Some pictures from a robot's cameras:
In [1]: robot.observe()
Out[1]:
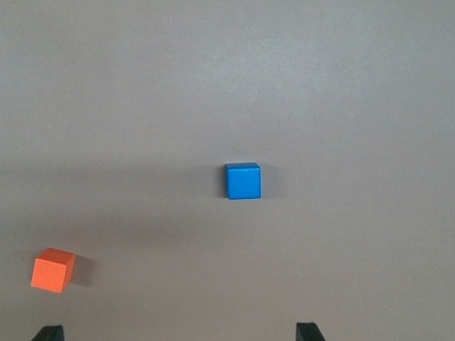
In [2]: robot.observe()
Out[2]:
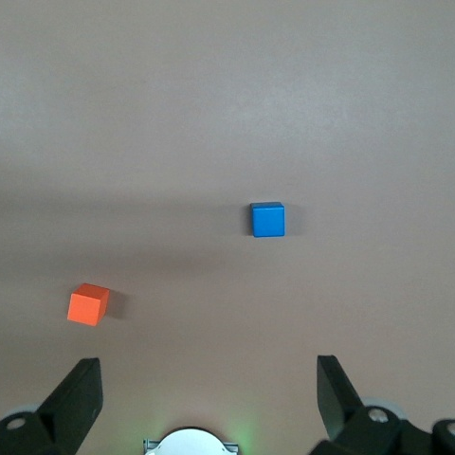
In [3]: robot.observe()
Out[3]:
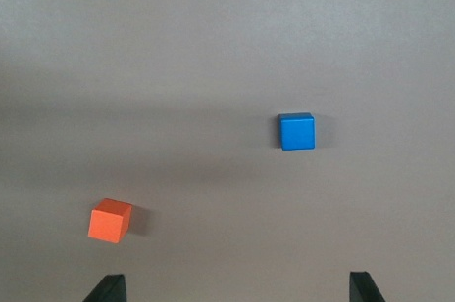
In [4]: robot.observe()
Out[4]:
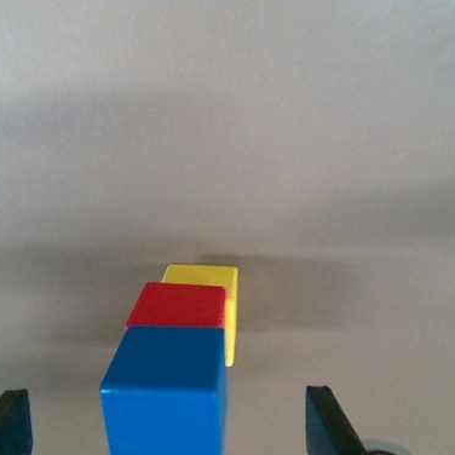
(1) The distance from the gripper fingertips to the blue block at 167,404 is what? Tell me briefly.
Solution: 3.2 cm.
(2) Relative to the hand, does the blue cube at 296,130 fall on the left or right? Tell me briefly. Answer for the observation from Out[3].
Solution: Should be right.
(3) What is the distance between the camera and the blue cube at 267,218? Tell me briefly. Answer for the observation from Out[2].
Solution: Around 57.8 cm.
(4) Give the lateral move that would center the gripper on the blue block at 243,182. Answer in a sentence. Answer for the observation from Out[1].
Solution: My estimate is 7.0 cm right.
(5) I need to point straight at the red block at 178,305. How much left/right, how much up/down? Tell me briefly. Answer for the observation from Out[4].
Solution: 0.0 cm right and 0.4 cm up in the gripper's frame.
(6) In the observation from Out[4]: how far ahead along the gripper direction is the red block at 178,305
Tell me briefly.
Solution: About 9.6 cm.
